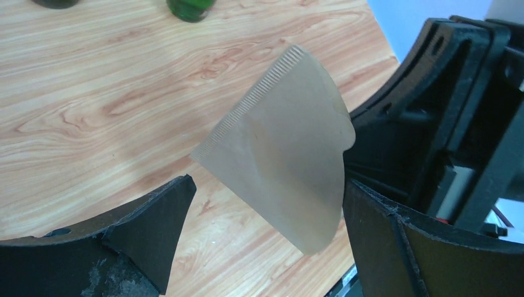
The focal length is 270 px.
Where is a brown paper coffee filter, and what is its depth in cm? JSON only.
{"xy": [272, 150], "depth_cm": 15.6}
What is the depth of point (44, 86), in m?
0.29
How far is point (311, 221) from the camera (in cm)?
15.6
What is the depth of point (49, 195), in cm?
27.1
